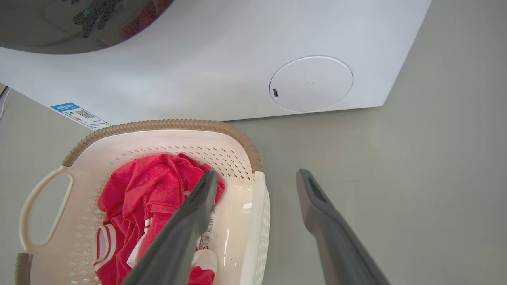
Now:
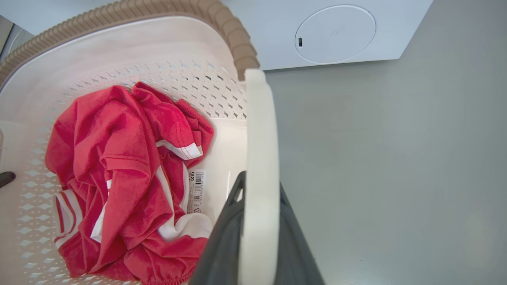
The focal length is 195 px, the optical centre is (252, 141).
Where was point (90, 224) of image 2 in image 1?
[126, 252]
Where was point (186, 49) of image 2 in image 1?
[217, 141]
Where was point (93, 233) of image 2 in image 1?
[129, 260]
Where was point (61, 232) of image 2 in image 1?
[97, 258]
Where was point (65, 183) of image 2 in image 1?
[109, 219]
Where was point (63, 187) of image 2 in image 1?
[104, 222]
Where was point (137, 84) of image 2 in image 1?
[179, 154]
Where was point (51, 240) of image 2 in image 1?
[90, 264]
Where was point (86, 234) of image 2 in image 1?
[122, 260]
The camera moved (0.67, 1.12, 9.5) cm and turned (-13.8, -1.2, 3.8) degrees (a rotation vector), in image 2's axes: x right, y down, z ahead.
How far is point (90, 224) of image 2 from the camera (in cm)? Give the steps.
Match in image 1: (126, 252)
Lens distortion: too large to triangulate
Depth ≈ 18.3 cm
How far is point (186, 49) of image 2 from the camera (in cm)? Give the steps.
Match in image 1: (217, 141)
Lens distortion: small
Without the rotation = (217, 141) rotated by (13.8, 1.2, -3.8) degrees = (219, 96)
Disparity in y = 96 − 49 = 47 px
Pixels from centre = 96 − 141 = -45 px
Depth = (focal length × move down − pixels from centre × move ahead) ÷ disparity = (195 × 1.12 − (-45) × 9.5) ÷ 47 = (218.4 − (-427.5)) ÷ 47 = 645.9 ÷ 47 = 13.7 cm
